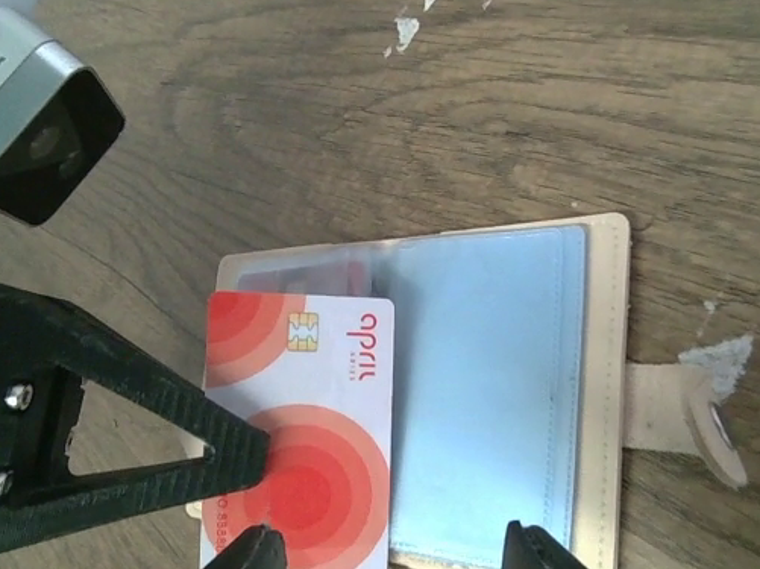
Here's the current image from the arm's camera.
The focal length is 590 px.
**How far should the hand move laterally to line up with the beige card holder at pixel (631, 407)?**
right 62 mm

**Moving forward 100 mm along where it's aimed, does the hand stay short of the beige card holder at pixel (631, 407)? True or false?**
false

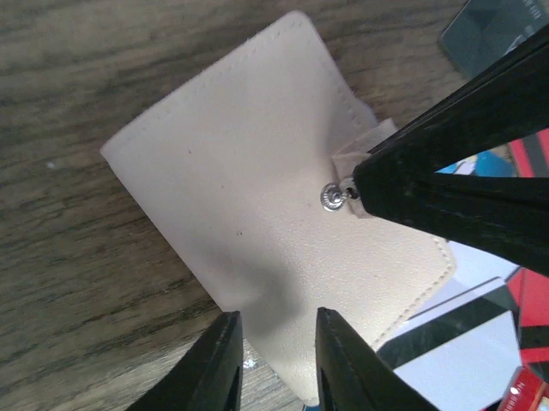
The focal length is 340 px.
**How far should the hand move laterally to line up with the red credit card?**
right 117 mm

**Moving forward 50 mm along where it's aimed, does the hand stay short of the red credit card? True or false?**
false

